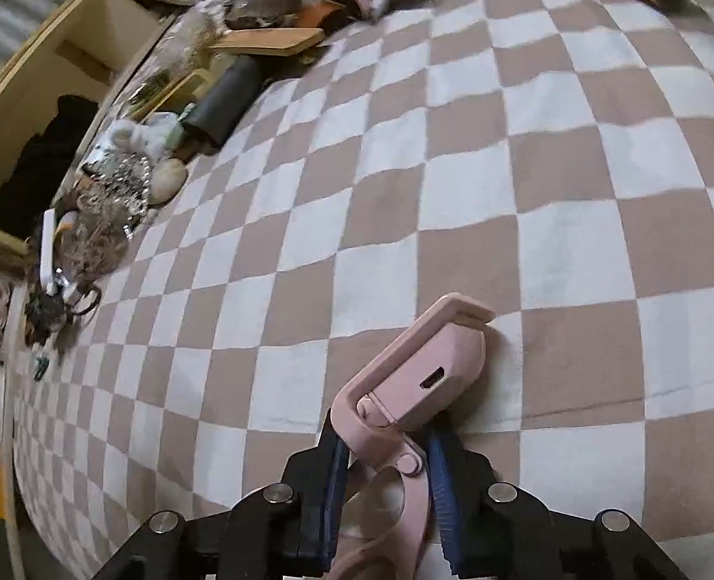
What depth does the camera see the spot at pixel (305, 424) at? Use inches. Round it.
Estimated at 6 inches.
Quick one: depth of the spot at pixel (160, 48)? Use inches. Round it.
About 26 inches.
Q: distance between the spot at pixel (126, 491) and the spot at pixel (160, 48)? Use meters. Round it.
Around 0.90 meters.
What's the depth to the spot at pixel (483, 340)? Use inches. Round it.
The camera is 4 inches from the spot at pixel (483, 340).
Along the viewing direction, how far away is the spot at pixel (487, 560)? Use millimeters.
60 millimeters or so.
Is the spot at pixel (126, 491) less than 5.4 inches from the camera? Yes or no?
No.
